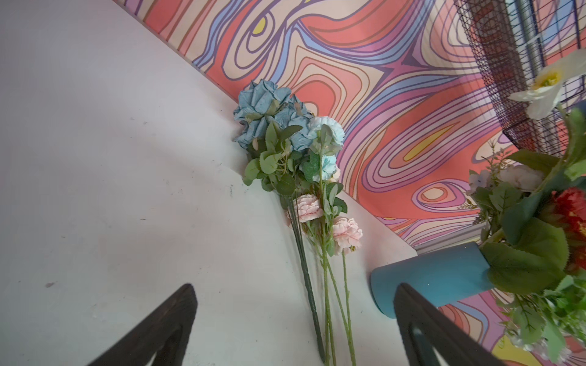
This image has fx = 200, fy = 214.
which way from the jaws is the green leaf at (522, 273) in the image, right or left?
Right

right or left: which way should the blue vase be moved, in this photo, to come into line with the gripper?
Left

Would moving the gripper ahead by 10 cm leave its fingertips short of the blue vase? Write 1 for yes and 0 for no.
1

